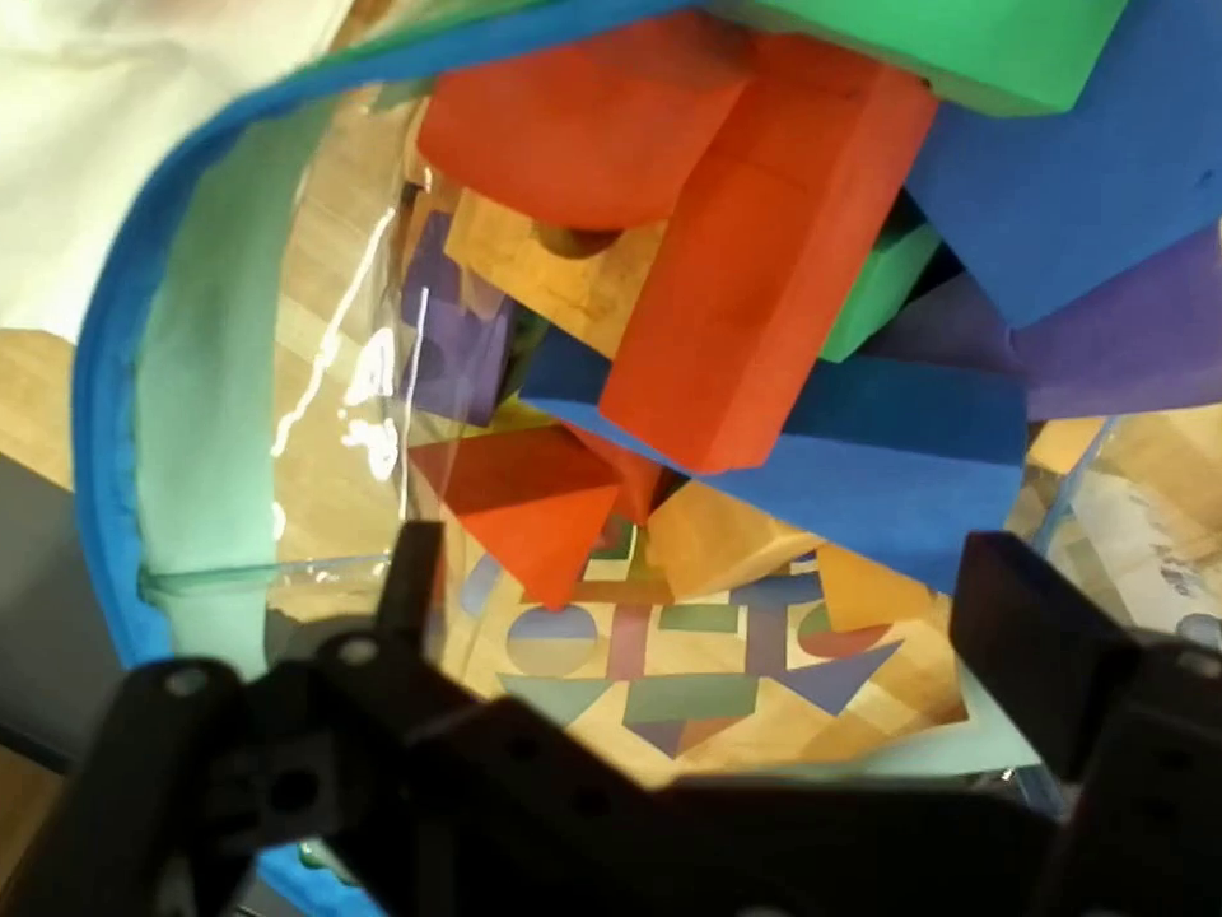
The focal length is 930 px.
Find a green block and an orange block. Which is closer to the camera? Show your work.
Green block: pixel (1003, 52), depth ≈ 18.1 cm
Orange block: pixel (788, 199), depth ≈ 20.9 cm
Comparison: 18.1 < 20.9
Answer: green block
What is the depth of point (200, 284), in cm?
17.9
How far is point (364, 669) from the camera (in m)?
0.11
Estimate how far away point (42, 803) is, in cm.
238.3
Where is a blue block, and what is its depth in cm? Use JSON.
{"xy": [1059, 195], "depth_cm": 22.7}
